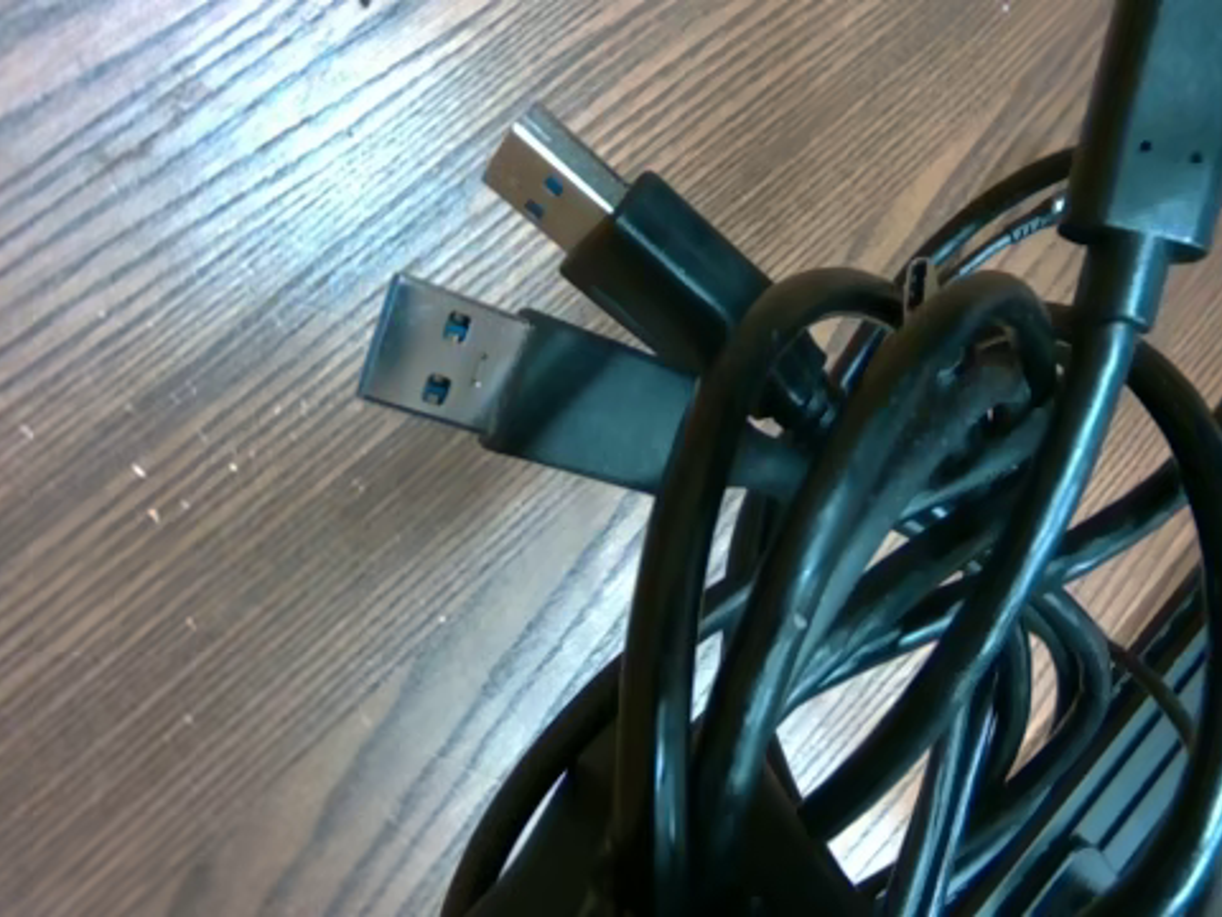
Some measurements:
I'm about to grab the silver USB plug located at (558, 182). How wide is it? Tell me briefly.
Approximately 0.4 inches.
What's the straight distance from the silver USB plug located at (558, 182) over to the black USB plug located at (574, 403)? Tell me briefly.
Close to 0.8 inches.
For this image, determine the depth of the silver USB plug located at (558, 182). Tell me briefly.
I'd estimate 3.0 inches.
